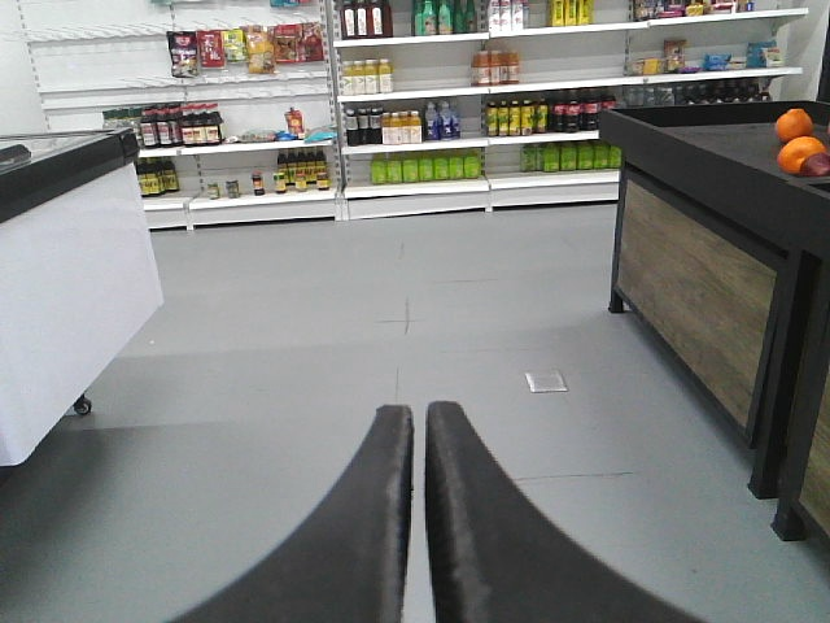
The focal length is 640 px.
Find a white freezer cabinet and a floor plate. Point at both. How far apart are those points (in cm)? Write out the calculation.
White freezer cabinet: pixel (64, 299), depth: about 138.7 cm
Floor plate: pixel (546, 380), depth: about 202.3 cm
Offset across the image: about 119.6 cm
Depth offset = 202.3 - 138.7 = 63.6 cm
Distance = sqrt(offset across the image^2 + depth offset^2) = sqrt(119.6^2 + 63.6^2) = 135.5 cm
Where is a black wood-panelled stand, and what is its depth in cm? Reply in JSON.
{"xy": [689, 286], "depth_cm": 176.2}
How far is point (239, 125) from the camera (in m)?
4.133
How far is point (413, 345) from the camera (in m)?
2.302
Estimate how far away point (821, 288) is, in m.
1.148
